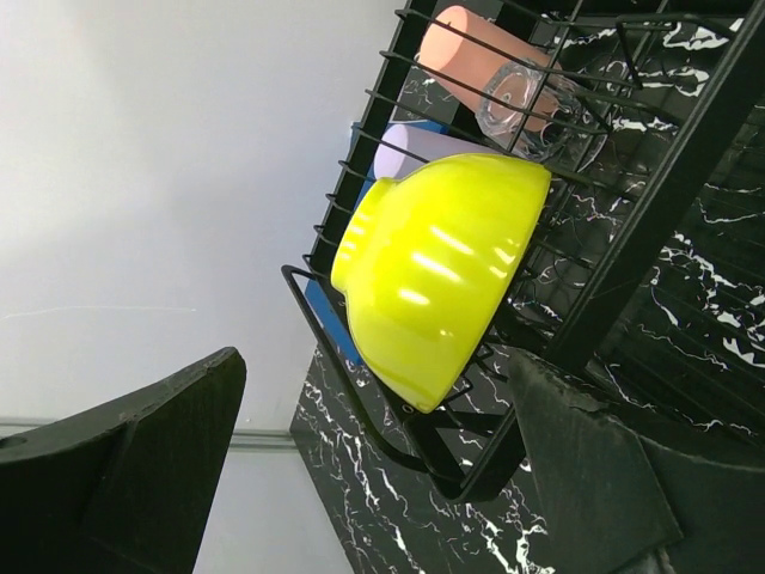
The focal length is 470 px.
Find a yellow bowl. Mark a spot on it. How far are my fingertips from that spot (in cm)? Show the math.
Where the fingertips would meet: at (378, 352), depth ≈ 14.9 cm
Yellow bowl: at (434, 242), depth ≈ 15.3 cm
Forward = object depth − fingertip depth = 15.3 − 14.9 = 0.4 cm
Right of the fingertips ≈ 1.8 cm
Down from the fingertips ≈ -3.5 cm
Total distance = √(forward² + right² + down²) = √(0.4² + 1.8² + (-3.5)²) = 4.0 cm
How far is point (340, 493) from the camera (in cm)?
71.8
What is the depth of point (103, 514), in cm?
7.4
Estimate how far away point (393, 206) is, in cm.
17.0
